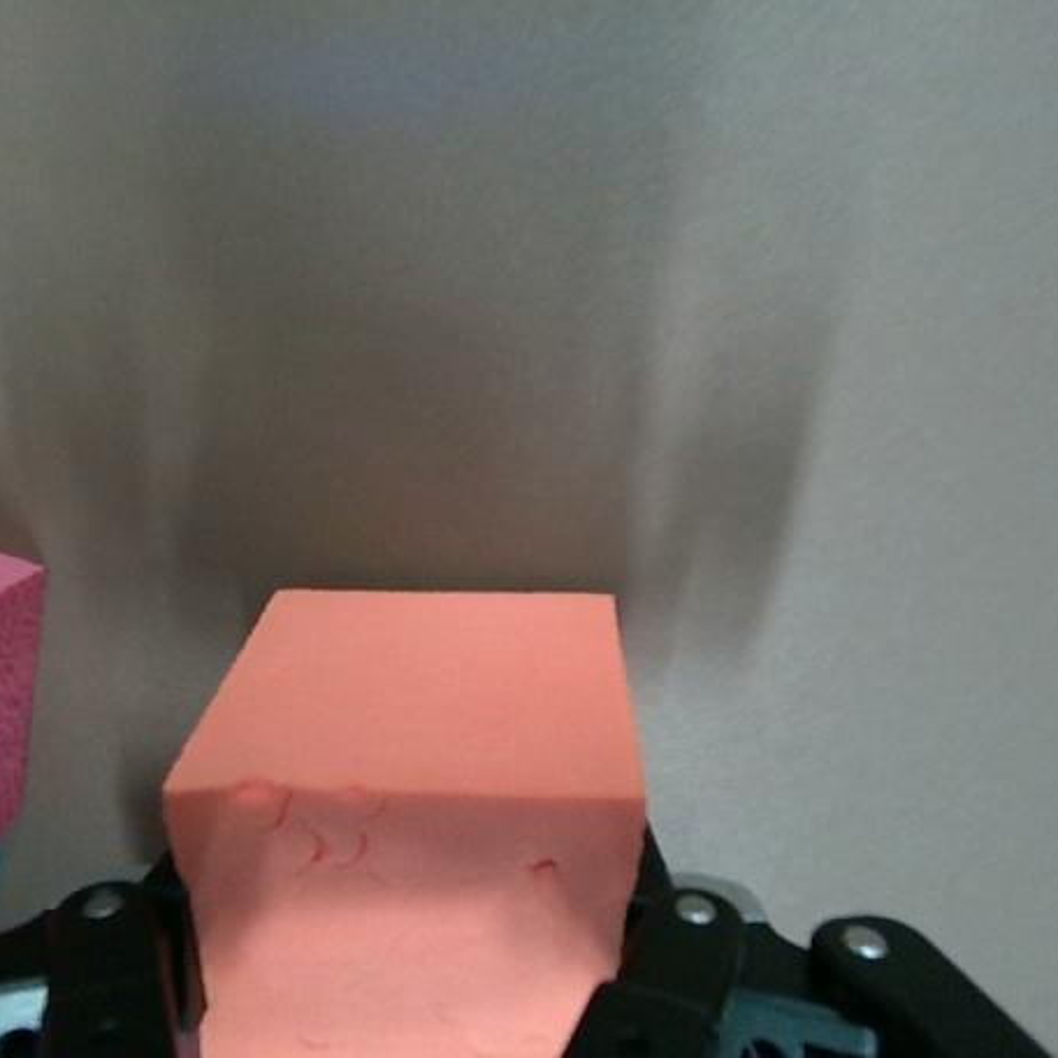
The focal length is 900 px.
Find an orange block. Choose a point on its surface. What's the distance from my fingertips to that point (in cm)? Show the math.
Where the fingertips would meet: at (428, 851), depth ≈ 16.4 cm
Orange block: at (402, 792), depth ≈ 10.7 cm
Ahead = object depth − fingertip depth = 10.7 − 16.4 = -5.7 cm
Right of the fingertips ≈ 0.0 cm
Down from the fingertips ≈ -2.9 cm
Distance = √(ahead² + right² + down²) = √((-5.7)² + 0.0² + (-2.9)²) = 6.4 cm
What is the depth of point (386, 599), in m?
0.158
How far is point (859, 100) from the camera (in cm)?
14.3
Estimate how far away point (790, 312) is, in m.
0.152
